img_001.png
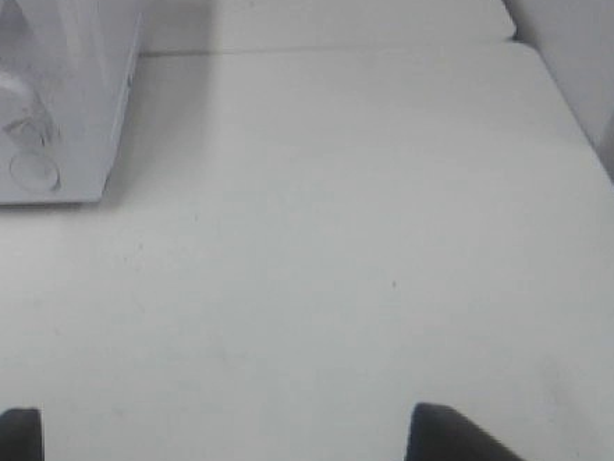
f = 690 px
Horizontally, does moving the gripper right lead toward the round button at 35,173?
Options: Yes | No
No
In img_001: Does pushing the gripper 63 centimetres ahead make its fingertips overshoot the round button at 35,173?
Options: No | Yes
Yes
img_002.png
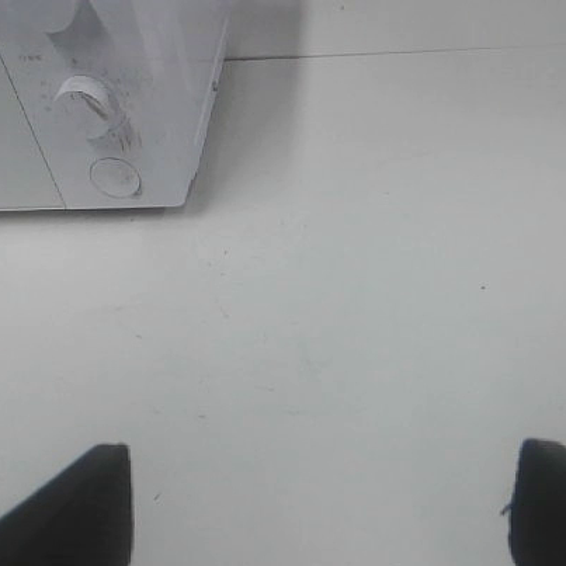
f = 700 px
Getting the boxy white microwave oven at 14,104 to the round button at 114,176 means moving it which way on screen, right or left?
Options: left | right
right
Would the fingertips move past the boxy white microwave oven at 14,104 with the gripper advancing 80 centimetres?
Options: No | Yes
Yes
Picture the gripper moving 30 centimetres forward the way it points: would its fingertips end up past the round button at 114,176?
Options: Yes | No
No
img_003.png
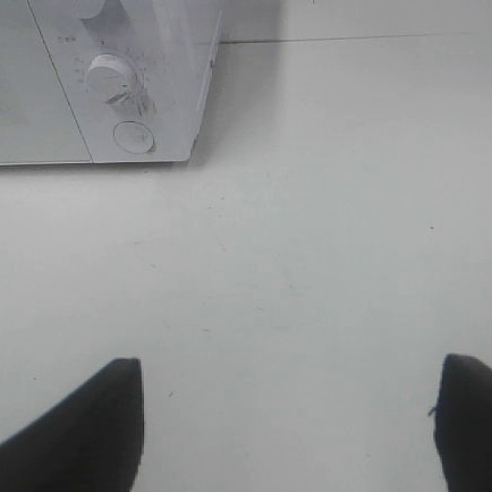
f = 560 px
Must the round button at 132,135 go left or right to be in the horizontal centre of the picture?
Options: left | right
right
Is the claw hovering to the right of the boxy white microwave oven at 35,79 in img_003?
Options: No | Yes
Yes
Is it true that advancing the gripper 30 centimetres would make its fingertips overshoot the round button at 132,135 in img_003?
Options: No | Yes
No
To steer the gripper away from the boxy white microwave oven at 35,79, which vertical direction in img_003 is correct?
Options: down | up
down
